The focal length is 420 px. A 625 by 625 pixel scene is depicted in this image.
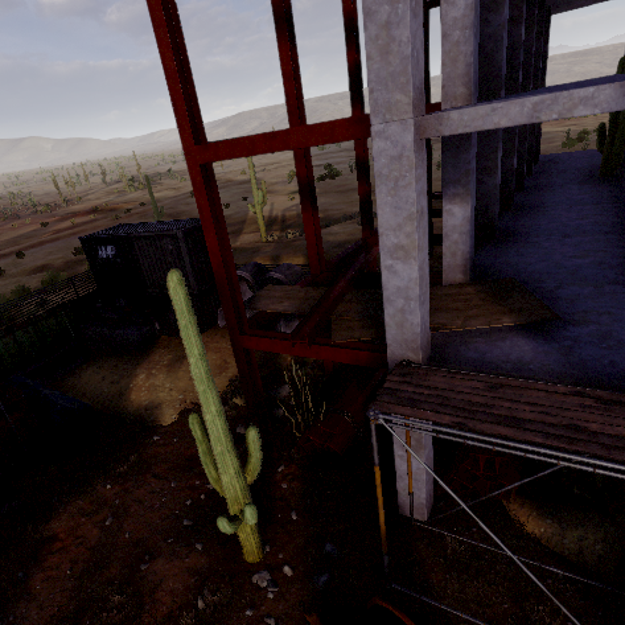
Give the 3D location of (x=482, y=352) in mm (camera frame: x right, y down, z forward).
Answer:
(3048, 729, 7808)

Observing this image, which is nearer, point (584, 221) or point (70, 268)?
point (584, 221)

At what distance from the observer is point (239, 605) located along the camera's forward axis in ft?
25.1

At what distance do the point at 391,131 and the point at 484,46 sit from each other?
320 inches

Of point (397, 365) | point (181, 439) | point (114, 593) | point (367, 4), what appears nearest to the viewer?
point (367, 4)

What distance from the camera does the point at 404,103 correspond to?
5943mm

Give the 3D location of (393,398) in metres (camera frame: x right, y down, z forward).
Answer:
(1.21, 1.31, 6.45)

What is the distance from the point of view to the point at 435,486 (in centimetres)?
985

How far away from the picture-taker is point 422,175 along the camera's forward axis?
21.5 ft

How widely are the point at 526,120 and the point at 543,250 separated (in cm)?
768

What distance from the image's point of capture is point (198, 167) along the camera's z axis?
8.16m

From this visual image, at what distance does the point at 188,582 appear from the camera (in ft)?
26.6

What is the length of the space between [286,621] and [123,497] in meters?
5.56

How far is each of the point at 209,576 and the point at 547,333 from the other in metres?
8.13

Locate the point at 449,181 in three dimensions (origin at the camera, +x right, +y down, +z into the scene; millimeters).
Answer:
(3056, -2923, 9886)

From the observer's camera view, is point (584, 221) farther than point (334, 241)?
No

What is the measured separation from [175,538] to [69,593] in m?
2.29

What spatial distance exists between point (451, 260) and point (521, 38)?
9403 millimetres

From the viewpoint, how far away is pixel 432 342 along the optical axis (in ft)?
27.4

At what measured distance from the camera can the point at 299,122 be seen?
1110 cm

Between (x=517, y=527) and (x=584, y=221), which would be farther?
(x=584, y=221)

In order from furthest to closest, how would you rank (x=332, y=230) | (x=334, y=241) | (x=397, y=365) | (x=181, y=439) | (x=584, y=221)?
(x=332, y=230) > (x=334, y=241) > (x=584, y=221) > (x=181, y=439) > (x=397, y=365)

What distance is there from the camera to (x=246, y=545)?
828 cm
